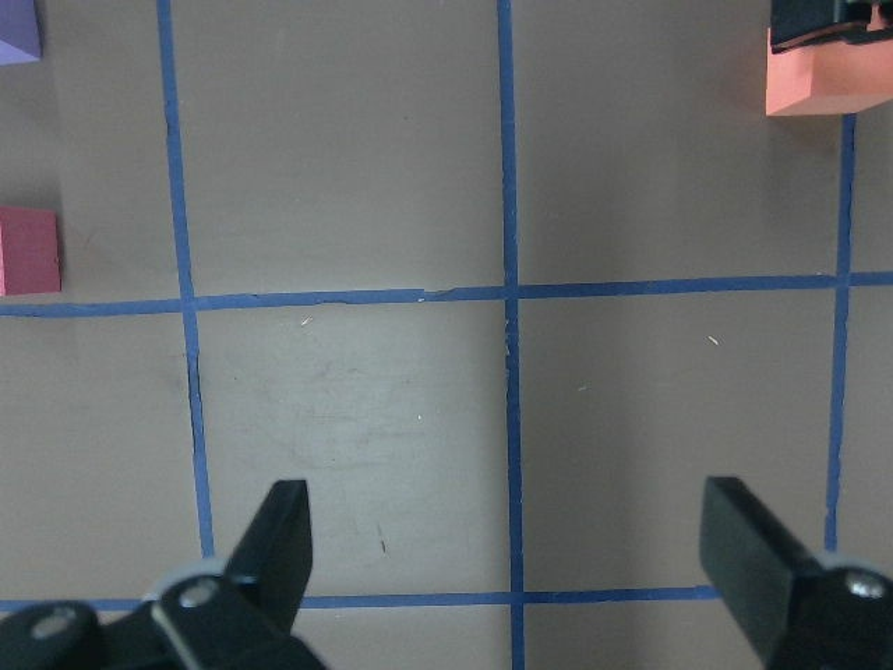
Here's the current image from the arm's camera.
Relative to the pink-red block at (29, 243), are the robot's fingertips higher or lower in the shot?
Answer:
lower
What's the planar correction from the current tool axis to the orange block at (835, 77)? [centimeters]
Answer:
right 21.3cm, up 14.2cm
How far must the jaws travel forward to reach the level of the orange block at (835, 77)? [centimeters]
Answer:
27.8cm
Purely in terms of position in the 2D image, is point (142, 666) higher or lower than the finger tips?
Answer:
lower
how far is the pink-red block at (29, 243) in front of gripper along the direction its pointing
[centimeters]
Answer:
30.3cm
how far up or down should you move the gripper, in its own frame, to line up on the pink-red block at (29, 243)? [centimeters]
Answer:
up 3.8cm
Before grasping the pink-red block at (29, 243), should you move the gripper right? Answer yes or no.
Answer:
no
